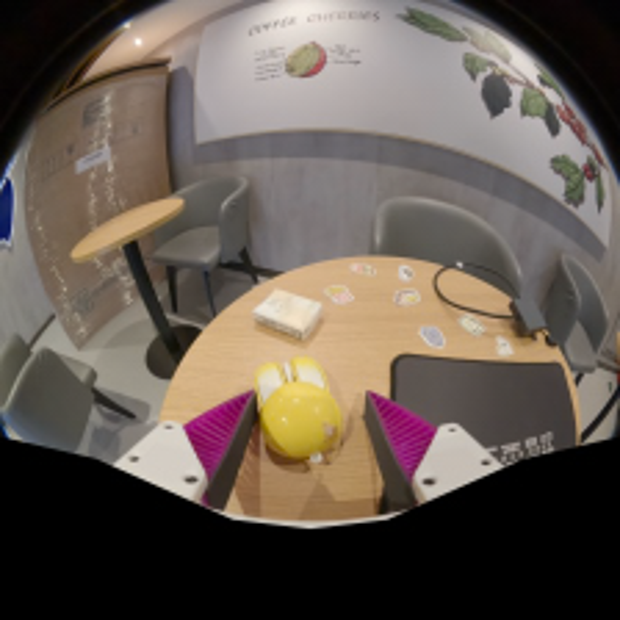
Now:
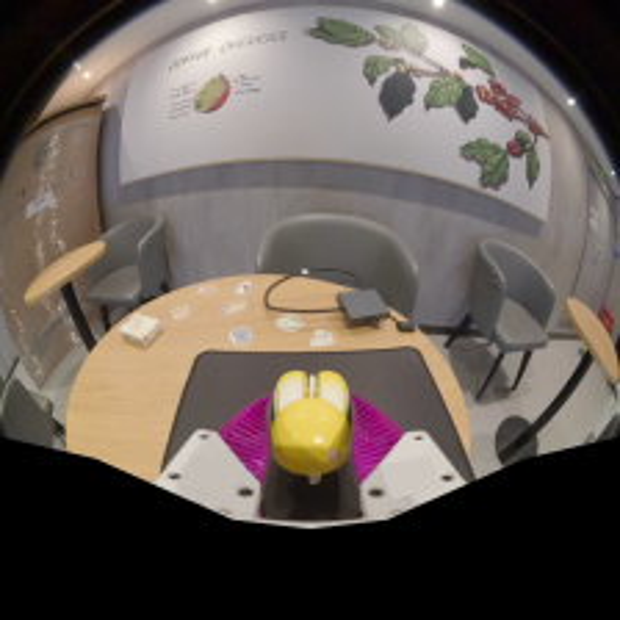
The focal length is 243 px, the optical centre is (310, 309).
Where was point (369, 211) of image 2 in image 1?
[470, 204]
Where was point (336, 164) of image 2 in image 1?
[441, 150]
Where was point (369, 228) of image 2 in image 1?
[475, 222]
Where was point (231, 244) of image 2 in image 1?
[323, 216]
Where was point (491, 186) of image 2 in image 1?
[572, 203]
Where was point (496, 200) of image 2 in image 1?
[576, 218]
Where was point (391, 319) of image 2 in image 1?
[542, 332]
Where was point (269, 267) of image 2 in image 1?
[388, 248]
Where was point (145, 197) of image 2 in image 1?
[226, 158]
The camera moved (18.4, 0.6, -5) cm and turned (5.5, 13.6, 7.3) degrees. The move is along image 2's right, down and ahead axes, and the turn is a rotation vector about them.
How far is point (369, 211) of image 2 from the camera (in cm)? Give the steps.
In image 1: (470, 204)
Lens distortion: too large to triangulate
Estimated depth ≈ 121.1 cm
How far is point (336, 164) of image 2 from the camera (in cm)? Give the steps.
In image 1: (441, 150)
Lens distortion: too large to triangulate
Estimated depth ≈ 108.4 cm
